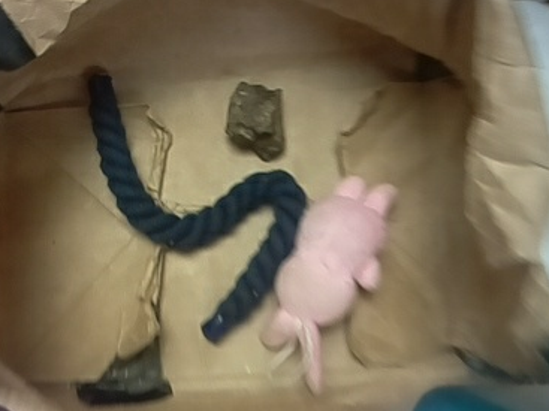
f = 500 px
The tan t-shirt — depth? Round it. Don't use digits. can't see any tan t-shirt
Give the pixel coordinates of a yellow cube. no yellow cube visible
